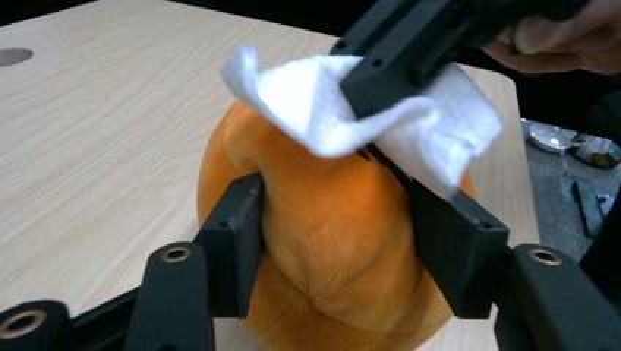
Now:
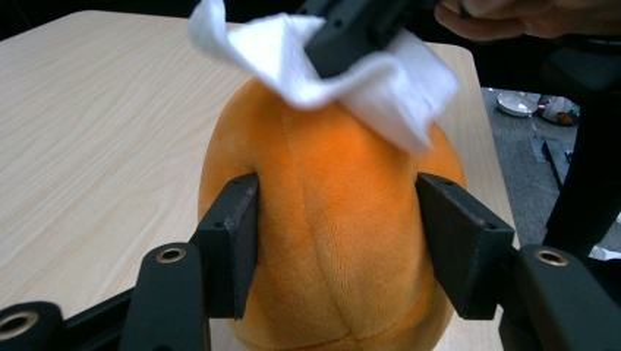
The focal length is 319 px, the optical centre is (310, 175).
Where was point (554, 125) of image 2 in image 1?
[587, 165]
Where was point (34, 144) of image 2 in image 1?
[56, 121]
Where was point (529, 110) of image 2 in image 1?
[562, 146]
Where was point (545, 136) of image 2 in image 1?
[576, 176]
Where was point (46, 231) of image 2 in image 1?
[51, 213]
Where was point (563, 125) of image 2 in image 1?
[597, 166]
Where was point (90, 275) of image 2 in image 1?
[86, 267]
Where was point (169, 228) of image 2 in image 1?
[175, 227]
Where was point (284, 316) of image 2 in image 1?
moved
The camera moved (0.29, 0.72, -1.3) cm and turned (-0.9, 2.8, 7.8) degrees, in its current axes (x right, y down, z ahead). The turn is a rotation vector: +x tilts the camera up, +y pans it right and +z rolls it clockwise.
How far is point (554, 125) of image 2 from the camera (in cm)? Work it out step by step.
In image 1: (587, 165)
Lens distortion: small
Corrected for the turn = (587, 165) rotated by (0.9, -2.8, -7.8) degrees = (557, 125)
Disparity in x = 557 - 554 = 3 px, too small to triangulate
Depth ≈ 143.2 cm
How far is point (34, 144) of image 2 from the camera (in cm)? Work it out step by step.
In image 1: (56, 121)
Lens distortion: small
Corrected for the turn = (56, 121) rotated by (0.9, -2.8, -7.8) degrees = (23, 151)
Disparity in x = 23 - 34 = -11 px
Pixels from centre = 23 - 310 = -287 px
Depth = (focal length × move right - pixels from centre × move ahead) / disparity = (319 × 0.29 - (-287) × (-1.3)) / (-11) = (92.51 - 373.1) / (-11) = -280.59 / (-11) = 25.5 cm
